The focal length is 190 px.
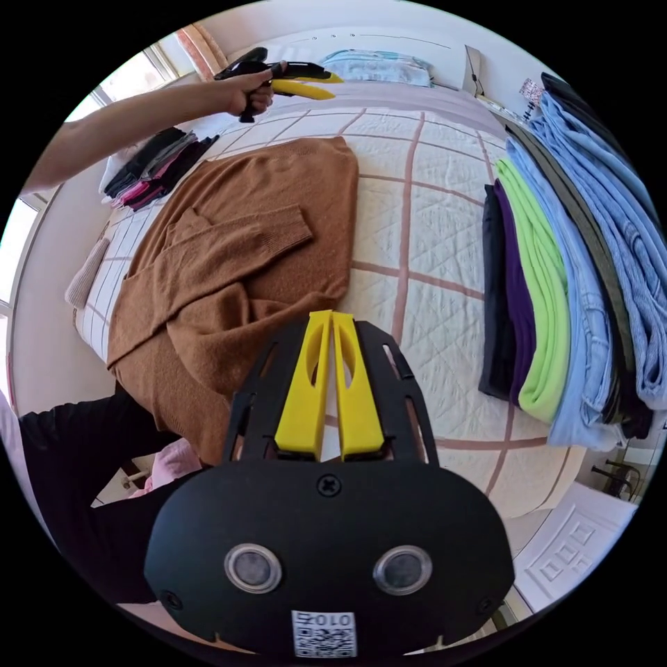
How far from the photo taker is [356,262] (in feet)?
0.733

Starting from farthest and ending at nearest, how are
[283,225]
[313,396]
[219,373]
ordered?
[283,225] > [219,373] > [313,396]

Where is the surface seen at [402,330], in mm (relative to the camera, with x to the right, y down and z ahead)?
(75, -10, 201)

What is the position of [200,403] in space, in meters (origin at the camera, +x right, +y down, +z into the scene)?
(-0.181, 0.087, 0.220)

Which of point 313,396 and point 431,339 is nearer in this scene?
point 313,396

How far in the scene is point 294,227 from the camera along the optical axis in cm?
22.9

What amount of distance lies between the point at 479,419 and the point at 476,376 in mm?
50

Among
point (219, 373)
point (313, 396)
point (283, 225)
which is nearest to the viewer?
point (313, 396)

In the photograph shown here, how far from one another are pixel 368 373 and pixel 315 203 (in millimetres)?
263

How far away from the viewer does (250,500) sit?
0.130 feet

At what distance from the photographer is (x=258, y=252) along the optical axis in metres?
0.228

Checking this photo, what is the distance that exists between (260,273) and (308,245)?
0.227 feet

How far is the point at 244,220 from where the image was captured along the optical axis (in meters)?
0.243

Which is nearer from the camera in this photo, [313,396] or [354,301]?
[313,396]

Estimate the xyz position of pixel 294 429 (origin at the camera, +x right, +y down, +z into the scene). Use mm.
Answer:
(-14, 31, 63)

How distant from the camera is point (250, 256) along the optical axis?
22.9 cm

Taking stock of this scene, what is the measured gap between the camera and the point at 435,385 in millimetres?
186

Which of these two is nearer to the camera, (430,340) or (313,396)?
(313,396)

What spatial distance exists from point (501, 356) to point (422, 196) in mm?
247

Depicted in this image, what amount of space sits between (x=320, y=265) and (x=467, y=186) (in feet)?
1.000

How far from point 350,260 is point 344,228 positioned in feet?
0.151

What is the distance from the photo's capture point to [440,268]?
0.211 meters

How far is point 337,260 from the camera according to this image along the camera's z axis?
217 millimetres
